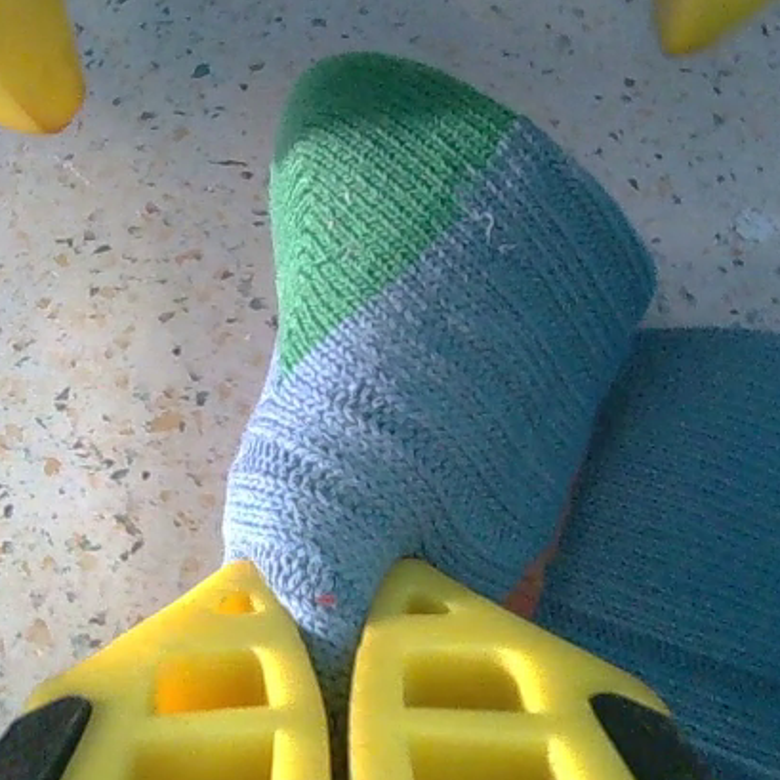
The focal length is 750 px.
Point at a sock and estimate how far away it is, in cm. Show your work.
Pixel: (464, 281)
Edges: (299, 622), (506, 109)
Size in the image = sqrt((506 - 299)^2 + (622 - 109)^2) = 553 px
Actual size: about 6.8 cm
Distance = focal length * actual size / size in the image = 750 * 6.8 / 553 = 9.2 cm
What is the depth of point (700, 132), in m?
0.155
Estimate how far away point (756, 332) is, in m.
0.134
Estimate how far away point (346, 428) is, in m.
0.089
